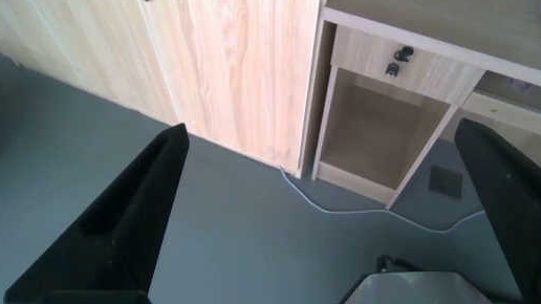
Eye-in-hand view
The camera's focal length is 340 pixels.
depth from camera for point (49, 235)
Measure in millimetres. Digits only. 1126
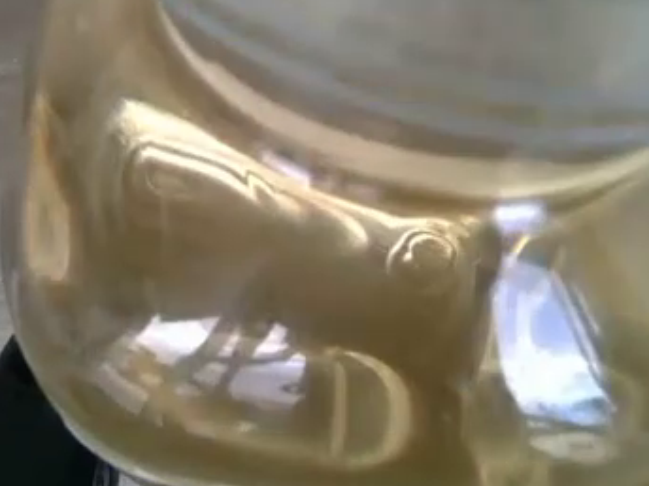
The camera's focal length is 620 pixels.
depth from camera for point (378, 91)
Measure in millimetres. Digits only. 219
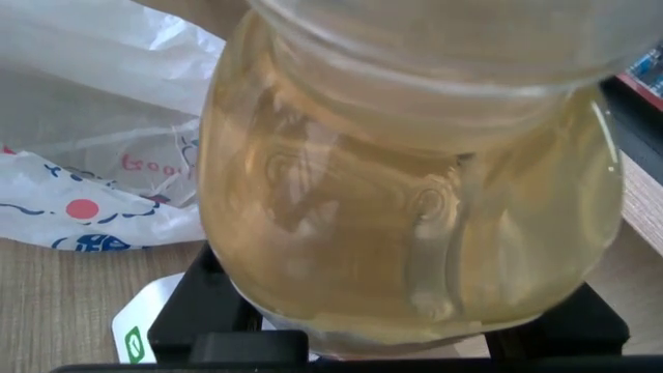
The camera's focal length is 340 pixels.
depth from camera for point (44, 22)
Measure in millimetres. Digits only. 268
